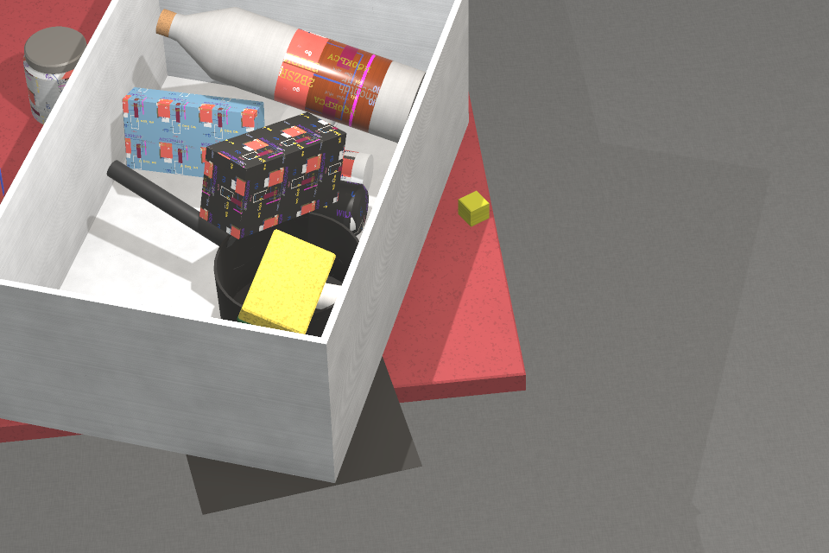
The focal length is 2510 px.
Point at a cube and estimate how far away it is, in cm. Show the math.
Pixel: (473, 208)
Opposite edges: (459, 215), (487, 201)
Apparent size = sqrt((487 - 459)^2 + (215 - 201)^2) = 31 px
True size ≈ 3.8 cm
Distance from the camera = focal length * true size / apparent size = 2510 * 3.8 / 31 = 307.7 cm
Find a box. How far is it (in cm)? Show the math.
Pixel: (181, 128)
Opposite edges: (186, 174), (195, 94)
Apparent size = sqrt((195 - 186)^2 + (174 - 94)^2) = 81 px
True size ≈ 9.6 cm
Distance from the camera = focal length * true size / apparent size = 2510 * 9.6 / 81 = 297.5 cm
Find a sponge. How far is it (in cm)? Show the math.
Pixel: (287, 284)
Opposite edges: (256, 275), (318, 300)
Apparent size = sqrt((318 - 256)^2 + (300 - 275)^2) = 67 px
True size ≈ 7.3 cm
Distance from the camera = focal length * true size / apparent size = 2510 * 7.3 / 67 = 273.5 cm
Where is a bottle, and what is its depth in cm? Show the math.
Pixel: (298, 68)
Opposite edges: (158, 20), (412, 107)
Apparent size = sqrt((412 - 158)^2 + (107 - 20)^2) = 268 px
True size ≈ 31.3 cm
Distance from the camera = focal length * true size / apparent size = 2510 * 31.3 / 268 = 293.1 cm
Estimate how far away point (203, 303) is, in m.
2.901
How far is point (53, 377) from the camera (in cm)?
271.0
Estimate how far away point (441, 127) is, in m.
2.954
